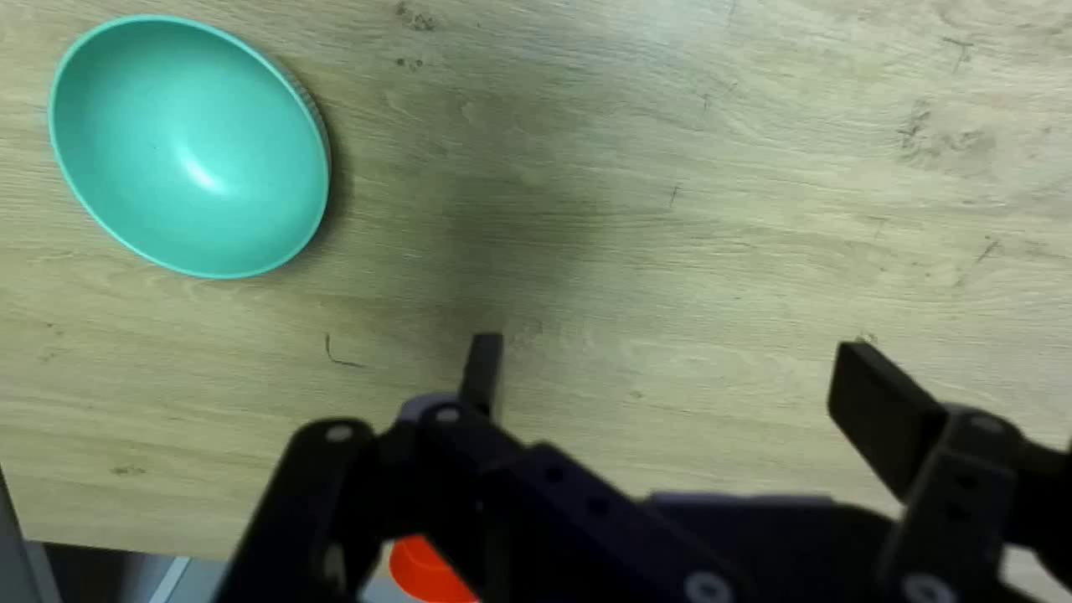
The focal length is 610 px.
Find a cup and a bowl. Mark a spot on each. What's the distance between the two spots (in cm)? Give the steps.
Cup: pixel (429, 572), depth: about 43.5 cm
Bowl: pixel (193, 151), depth: about 41.2 cm
Gap across the image: about 33.1 cm
Depth gap = 43.5 - 41.2 = 2.3 cm
Distance = sqrt(gap across the image^2 + depth gap^2) = sqrt(33.1^2 + 2.3^2) = 33.2 cm
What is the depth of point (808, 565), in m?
0.08
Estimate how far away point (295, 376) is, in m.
0.51
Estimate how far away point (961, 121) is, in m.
0.41
